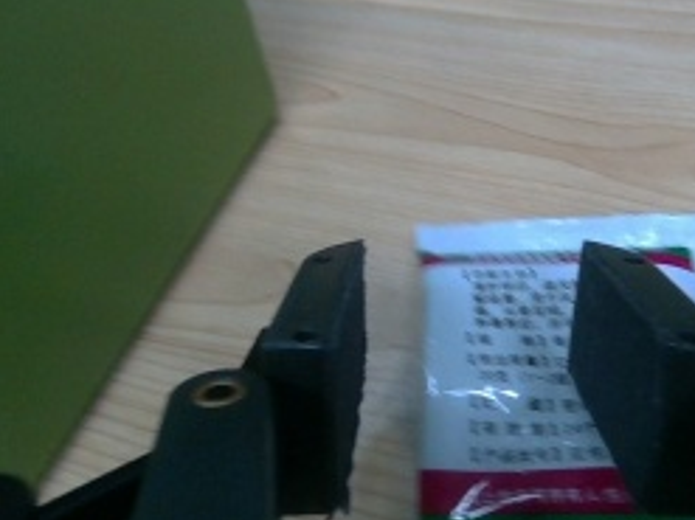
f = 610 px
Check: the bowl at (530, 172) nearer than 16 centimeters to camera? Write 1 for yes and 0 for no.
No bowl in this image
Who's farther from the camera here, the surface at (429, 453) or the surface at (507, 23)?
The surface at (507, 23)
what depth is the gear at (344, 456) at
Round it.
Gear not visible
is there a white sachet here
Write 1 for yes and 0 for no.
1
